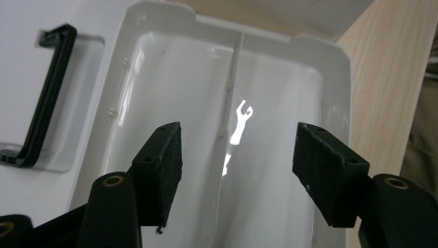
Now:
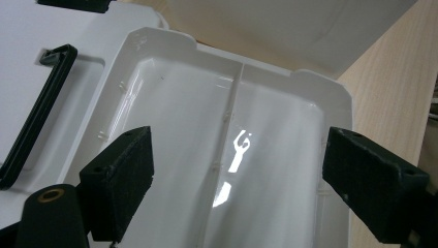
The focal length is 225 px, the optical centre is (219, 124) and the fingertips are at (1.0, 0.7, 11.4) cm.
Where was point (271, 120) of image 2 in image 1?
[272, 87]
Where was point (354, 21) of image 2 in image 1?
out of view
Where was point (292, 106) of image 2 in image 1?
[292, 73]
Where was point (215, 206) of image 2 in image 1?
[225, 174]
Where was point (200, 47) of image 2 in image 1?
[200, 18]
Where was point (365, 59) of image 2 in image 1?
[364, 19]
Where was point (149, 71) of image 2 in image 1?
[149, 46]
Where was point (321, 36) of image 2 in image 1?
out of view
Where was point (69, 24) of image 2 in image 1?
[63, 2]
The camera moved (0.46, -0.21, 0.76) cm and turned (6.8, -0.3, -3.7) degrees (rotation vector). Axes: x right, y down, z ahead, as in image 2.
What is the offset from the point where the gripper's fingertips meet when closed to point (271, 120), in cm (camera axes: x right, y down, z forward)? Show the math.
Same point in image 1: (272, 87)
Lens distortion: small
With the camera's turn undone = (272, 87) rotated by (-6.8, 0.3, 3.7) degrees = (274, 117)
Disparity in x = 274 - 271 = 3 px, too small to triangulate
Depth by eye ~ 18.7 cm
Right of the camera = (x - centre x) * depth / focal length = (271 - 219) * 18.7 / 225 = 4.3 cm
Down from the camera = (y - centre y) * depth / focal length = (120 - 124) * 18.7 / 225 = -0.3 cm
From the fingertips = (right, down, depth) - fingertips = (4.3, -0.3, 18.7) - (1.0, 0.7, 11.4) = (3.3, -1.0, 7.3) cm
Between the fingers? no
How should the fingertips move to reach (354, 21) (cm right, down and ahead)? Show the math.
Same point in image 1: out of view, so can't triangulate
Depth by eye ~ 12.2 cm
Right of the camera = (x - centre x) * depth / focal length = (354 - 219) * 12.2 / 225 = 7.3 cm
Down from the camera = (y - centre y) * depth / focal length = (21 - 124) * 12.2 / 225 = -5.6 cm
From the fingertips = (right, down, depth) - fingertips = (7.3, -5.6, 12.2) - (1.0, 0.7, 11.4) = (6.3, -6.3, 0.8) cm
Between the fingers? no
